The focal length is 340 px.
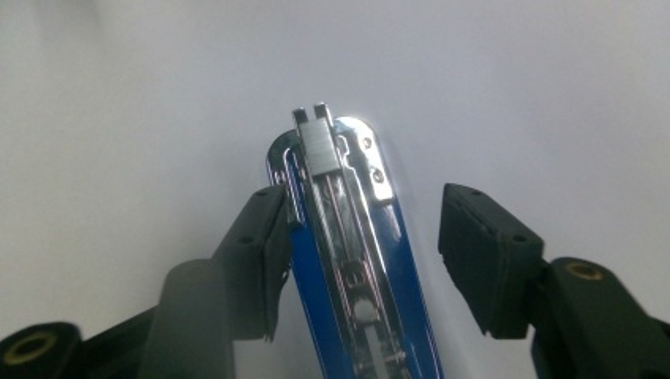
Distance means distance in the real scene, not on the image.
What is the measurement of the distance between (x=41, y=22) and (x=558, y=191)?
1.067ft

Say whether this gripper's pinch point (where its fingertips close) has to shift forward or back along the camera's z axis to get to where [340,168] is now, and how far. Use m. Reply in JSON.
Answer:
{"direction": "forward", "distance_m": 0.036}

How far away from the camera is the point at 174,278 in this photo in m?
0.067

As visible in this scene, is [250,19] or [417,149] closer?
[417,149]

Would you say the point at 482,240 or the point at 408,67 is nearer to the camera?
the point at 482,240

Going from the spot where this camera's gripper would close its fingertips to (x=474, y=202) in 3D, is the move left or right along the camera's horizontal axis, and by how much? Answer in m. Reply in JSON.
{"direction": "right", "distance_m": 0.026}

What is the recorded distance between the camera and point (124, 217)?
0.595 ft

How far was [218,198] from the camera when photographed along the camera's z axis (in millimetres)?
181

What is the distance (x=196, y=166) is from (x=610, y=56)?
0.233 meters

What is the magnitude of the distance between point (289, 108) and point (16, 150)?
0.528 feet

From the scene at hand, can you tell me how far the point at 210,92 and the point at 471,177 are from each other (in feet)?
0.499

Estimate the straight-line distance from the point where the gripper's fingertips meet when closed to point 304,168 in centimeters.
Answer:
5.1

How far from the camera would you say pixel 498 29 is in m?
0.197

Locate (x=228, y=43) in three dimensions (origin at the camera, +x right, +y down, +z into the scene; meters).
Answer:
(-0.065, -0.089, 0.208)

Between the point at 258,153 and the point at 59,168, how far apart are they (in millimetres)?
115

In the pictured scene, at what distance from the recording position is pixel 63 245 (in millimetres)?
180

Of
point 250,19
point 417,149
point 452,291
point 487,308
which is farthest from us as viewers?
point 250,19

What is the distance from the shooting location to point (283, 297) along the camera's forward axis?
0.537 ft

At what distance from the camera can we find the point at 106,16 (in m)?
0.221

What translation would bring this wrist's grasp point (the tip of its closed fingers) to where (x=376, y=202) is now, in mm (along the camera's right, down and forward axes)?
(11, 0, 45)

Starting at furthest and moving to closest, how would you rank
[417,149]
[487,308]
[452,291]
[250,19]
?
[250,19], [417,149], [452,291], [487,308]

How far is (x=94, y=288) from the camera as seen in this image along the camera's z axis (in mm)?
172

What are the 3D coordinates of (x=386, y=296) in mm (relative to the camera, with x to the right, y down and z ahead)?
(21, 44, 140)

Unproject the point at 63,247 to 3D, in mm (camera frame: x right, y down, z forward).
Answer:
(-142, 31, 179)

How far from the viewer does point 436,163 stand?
177 millimetres

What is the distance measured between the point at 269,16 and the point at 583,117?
187 millimetres

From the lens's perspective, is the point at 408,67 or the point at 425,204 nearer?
the point at 425,204
